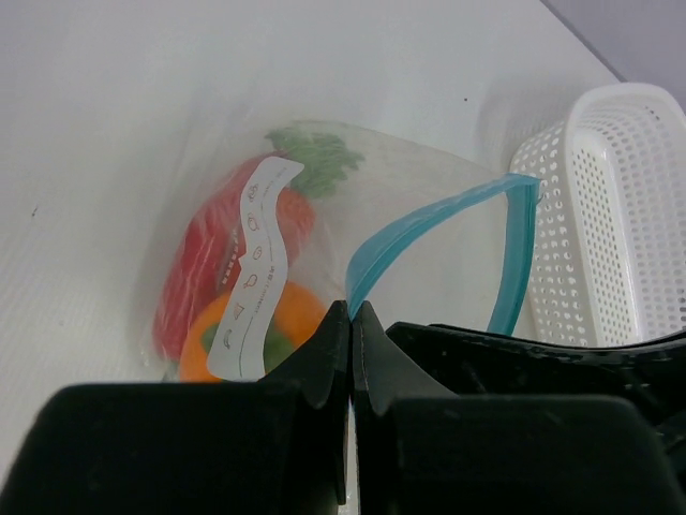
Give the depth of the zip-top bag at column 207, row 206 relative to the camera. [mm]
about 285 mm
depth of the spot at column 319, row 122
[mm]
about 335 mm
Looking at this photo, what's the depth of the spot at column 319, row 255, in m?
about 0.316 m
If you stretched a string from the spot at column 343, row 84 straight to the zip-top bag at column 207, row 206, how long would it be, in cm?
about 15.6 cm
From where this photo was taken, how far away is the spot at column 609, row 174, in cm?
about 51.6 cm
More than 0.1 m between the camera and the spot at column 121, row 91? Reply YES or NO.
YES
